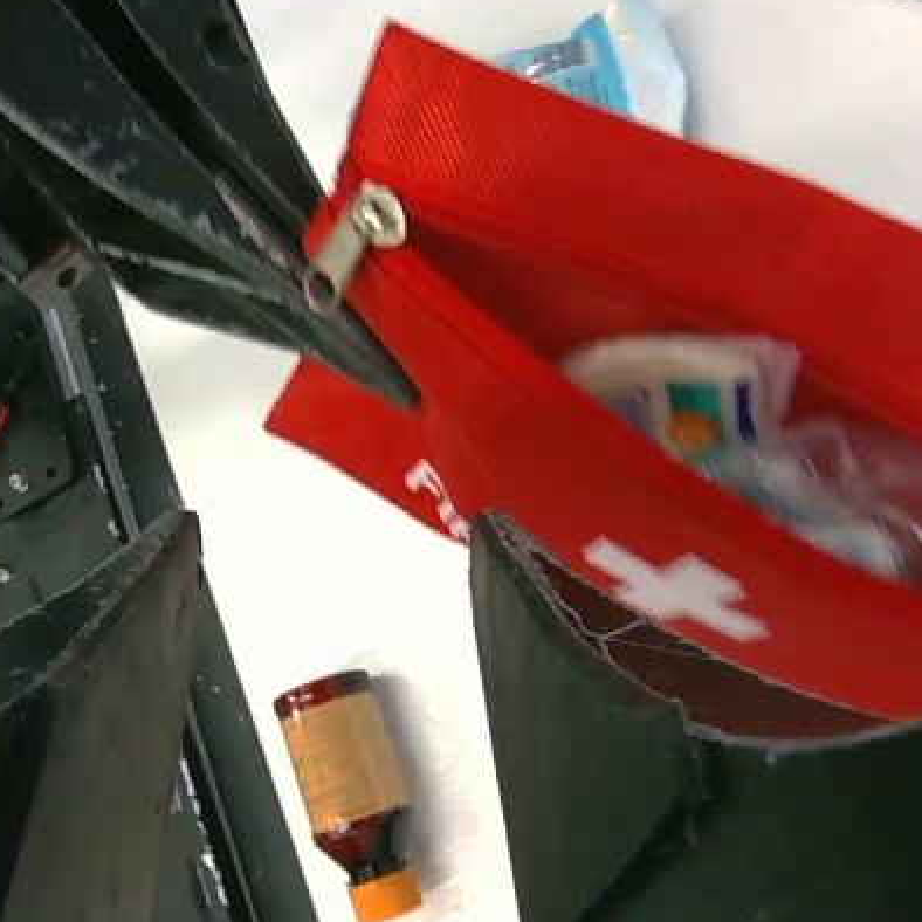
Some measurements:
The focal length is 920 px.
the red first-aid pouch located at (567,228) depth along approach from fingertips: 1.5 inches.
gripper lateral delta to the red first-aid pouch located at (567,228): Right: 1.5 inches.
